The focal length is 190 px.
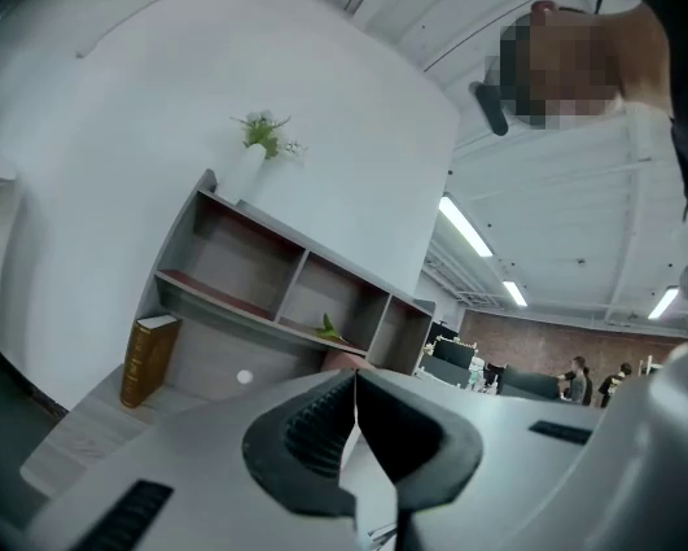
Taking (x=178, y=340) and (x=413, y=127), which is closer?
(x=178, y=340)

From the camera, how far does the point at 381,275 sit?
78.6 cm

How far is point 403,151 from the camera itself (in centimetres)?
83.3

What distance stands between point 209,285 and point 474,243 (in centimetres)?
250.3

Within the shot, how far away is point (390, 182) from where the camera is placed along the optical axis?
79.8 cm

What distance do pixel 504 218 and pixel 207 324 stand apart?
2936 mm

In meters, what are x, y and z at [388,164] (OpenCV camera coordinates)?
(0.196, -0.504, 0.791)

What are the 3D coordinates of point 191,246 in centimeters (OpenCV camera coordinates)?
(-43.6, -7.9, 47.5)

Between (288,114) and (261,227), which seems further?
(288,114)

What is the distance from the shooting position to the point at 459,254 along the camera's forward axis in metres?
3.22

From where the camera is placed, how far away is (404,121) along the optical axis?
839mm

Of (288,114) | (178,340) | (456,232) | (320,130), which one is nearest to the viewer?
(178,340)

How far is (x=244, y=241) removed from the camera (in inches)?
21.46

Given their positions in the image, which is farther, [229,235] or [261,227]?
[229,235]

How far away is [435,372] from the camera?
2319 millimetres

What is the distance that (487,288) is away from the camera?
3.82 m

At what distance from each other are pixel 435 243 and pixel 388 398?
3.36 metres

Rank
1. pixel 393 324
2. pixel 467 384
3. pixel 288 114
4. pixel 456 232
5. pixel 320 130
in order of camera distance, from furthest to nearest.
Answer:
pixel 456 232
pixel 467 384
pixel 393 324
pixel 320 130
pixel 288 114

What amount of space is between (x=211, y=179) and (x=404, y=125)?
0.95m

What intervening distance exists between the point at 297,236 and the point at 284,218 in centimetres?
8.7

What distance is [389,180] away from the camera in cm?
79.4

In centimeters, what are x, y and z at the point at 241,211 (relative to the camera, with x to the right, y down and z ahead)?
(-24.4, -15.0, 42.2)

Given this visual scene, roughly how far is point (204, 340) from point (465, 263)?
13.127 ft
